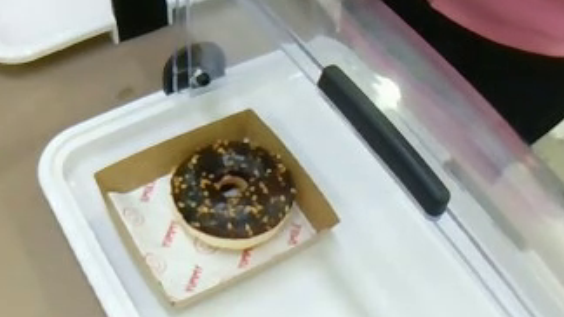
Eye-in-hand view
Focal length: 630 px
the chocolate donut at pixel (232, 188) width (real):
9.0 cm.
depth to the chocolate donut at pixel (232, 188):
47.7 cm.
